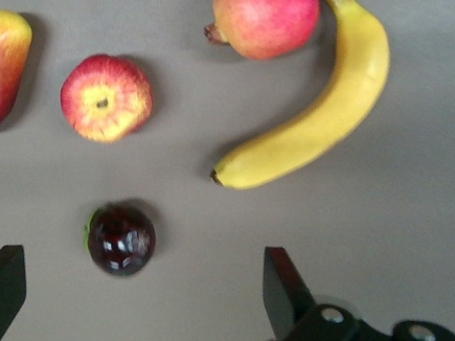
Of the two objects the banana and the apple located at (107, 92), the farther one from the fingertips is the banana.
direction to move the banana to reach the dark round fruit located at (120, 231), left or right: left
In image terms, the vertical direction the dark round fruit located at (120, 231) must move to reach the banana is up.
